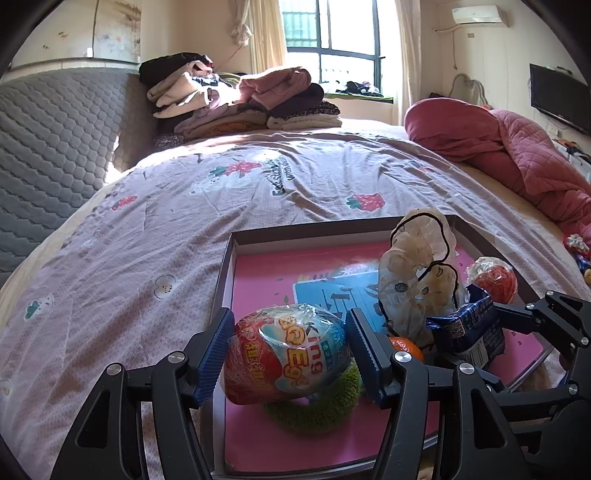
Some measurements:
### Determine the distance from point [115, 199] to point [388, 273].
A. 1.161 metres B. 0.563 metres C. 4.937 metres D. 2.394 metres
B

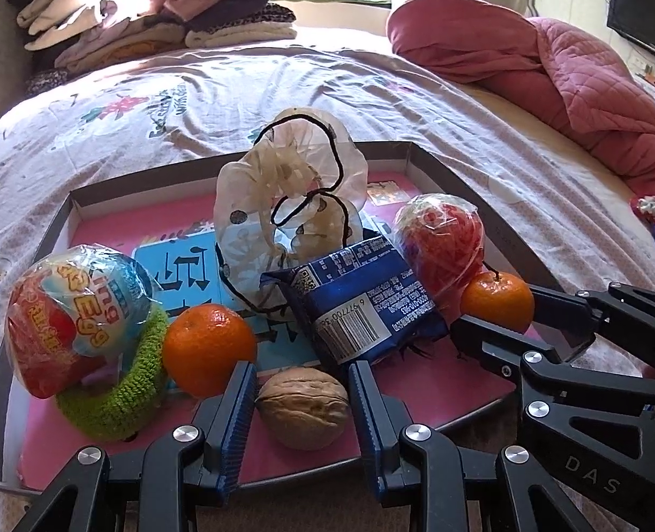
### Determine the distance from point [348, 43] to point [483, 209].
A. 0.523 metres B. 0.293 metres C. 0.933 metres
C

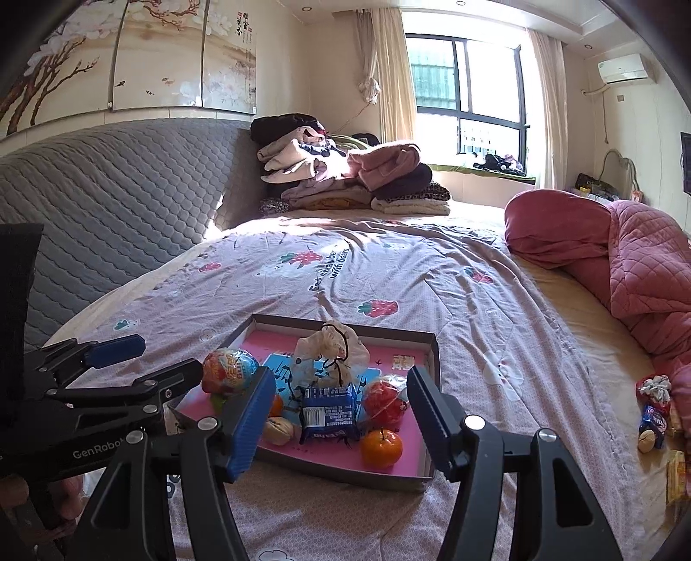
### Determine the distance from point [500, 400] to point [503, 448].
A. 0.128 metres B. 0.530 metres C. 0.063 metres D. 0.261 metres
D

